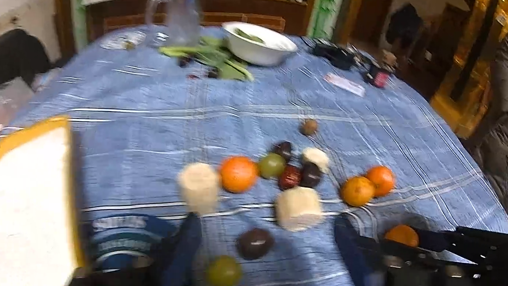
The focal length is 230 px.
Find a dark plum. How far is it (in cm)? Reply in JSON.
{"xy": [255, 243], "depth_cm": 15.6}
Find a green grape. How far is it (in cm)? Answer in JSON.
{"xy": [224, 272], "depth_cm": 13.6}
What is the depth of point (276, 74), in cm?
39.6
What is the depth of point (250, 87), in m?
0.34
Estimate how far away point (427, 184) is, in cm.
26.3
